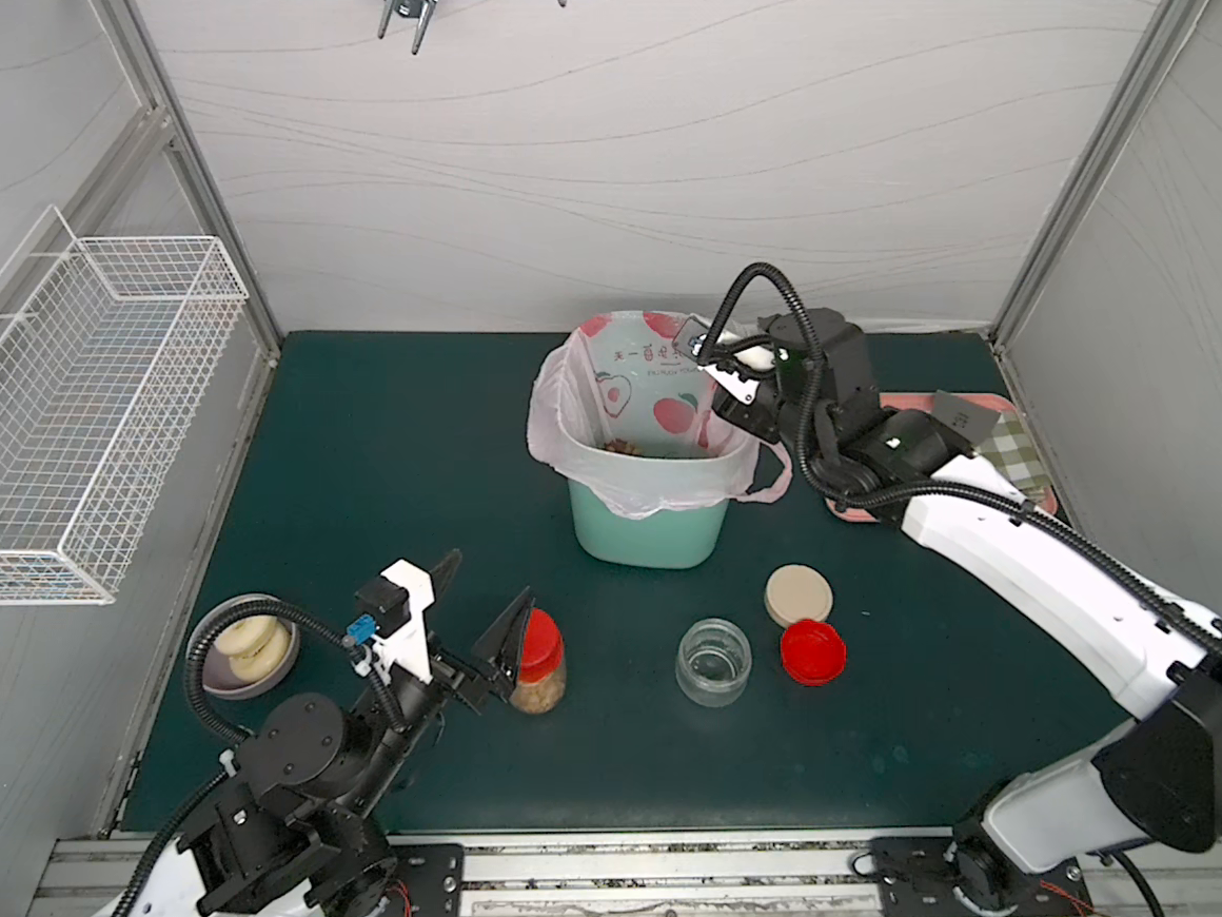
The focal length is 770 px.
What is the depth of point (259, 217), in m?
1.093
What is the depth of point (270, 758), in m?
0.496
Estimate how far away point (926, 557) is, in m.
0.555
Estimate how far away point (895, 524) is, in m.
0.561
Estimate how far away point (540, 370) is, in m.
0.908
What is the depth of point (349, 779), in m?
0.519
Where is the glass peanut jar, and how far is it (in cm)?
(714, 657), 90.4 cm
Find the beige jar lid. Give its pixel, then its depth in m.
(796, 591), 0.942 m
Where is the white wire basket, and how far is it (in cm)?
(50, 446), 70.2 cm
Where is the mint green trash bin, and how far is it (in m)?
(688, 535), 0.933 m
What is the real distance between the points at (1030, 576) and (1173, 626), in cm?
7.5
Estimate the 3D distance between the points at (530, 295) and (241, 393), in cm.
47.0
